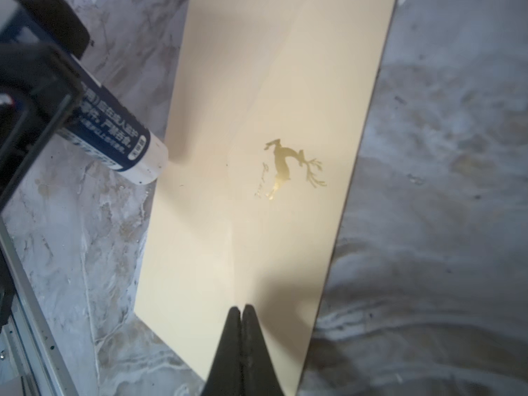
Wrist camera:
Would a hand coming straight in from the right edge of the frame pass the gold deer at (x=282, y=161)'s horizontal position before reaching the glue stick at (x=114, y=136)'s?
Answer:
yes
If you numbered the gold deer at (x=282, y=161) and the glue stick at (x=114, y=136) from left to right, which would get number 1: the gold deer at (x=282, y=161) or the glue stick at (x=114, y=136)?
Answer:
the glue stick
